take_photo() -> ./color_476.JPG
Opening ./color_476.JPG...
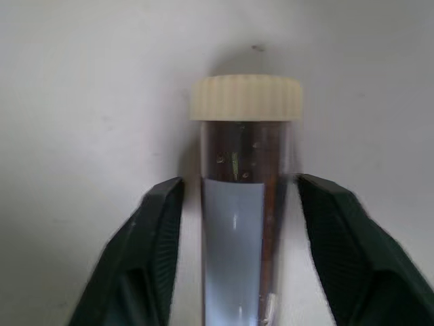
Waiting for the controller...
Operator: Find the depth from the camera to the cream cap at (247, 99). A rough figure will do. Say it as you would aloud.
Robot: Three inches
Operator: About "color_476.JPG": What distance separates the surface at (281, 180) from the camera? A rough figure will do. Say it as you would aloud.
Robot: Three inches
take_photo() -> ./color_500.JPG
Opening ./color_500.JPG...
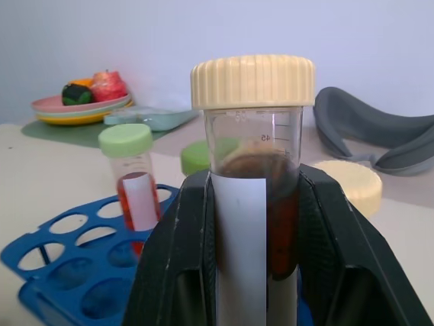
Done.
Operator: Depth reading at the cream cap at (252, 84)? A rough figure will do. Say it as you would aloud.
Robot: Three inches
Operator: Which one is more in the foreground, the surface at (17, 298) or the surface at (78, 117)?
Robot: The surface at (17, 298)
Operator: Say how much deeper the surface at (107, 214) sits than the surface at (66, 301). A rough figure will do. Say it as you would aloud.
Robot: Three inches
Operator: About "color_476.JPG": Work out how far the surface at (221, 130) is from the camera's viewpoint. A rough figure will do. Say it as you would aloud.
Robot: Three inches
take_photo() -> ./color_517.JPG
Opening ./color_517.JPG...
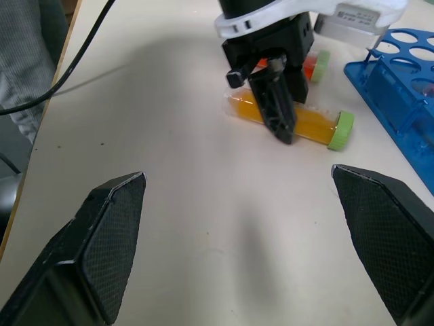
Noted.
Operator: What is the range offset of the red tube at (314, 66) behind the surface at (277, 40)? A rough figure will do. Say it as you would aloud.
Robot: Four inches
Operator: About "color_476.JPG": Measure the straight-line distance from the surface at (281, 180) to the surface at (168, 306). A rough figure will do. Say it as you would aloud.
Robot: Two inches
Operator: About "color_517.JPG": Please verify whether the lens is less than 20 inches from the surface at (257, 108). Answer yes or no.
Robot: Yes
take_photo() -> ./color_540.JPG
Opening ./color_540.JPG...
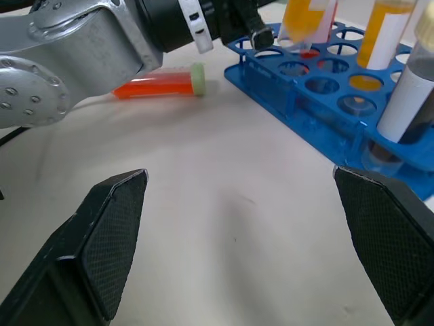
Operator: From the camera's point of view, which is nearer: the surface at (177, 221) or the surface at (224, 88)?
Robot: The surface at (177, 221)
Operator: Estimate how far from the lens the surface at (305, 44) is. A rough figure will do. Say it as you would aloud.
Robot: Ten inches
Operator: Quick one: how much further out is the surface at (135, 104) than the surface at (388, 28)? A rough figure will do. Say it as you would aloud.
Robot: Three inches
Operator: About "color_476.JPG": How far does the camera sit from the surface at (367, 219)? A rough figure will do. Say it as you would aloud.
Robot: Three inches
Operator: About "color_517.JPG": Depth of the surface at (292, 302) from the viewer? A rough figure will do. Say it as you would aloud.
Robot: Six inches
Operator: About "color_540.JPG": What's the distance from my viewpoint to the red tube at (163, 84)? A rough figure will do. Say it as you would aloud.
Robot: Eleven inches
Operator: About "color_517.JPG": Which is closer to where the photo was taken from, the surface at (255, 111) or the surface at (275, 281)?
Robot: The surface at (275, 281)
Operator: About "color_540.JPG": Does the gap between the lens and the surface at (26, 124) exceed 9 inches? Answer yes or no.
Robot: No
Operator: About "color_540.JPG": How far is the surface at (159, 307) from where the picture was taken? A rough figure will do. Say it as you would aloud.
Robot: Six inches
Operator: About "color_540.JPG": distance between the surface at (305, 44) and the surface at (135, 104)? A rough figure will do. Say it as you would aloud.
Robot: Seven inches
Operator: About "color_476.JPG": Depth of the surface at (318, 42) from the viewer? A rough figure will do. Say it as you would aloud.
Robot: Four inches
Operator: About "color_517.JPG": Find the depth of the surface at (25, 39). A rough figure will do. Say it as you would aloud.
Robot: Twenty-one inches
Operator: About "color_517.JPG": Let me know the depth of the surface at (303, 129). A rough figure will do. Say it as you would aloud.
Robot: Nine inches
